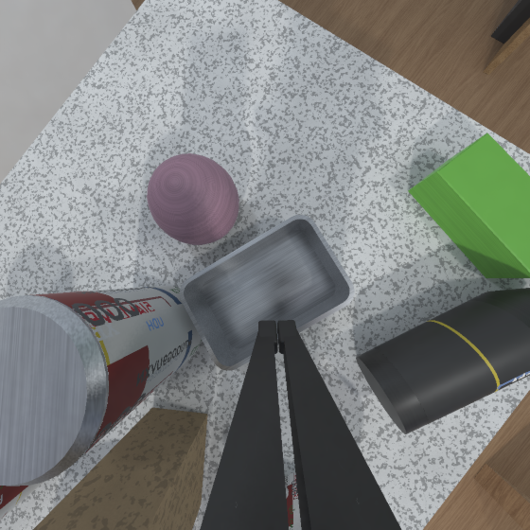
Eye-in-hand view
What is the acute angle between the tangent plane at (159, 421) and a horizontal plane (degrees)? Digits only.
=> 90
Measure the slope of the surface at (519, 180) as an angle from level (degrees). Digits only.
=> 0
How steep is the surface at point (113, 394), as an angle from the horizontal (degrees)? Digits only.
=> 90
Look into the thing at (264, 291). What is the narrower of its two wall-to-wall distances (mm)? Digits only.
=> 68
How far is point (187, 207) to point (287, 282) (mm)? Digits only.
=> 100
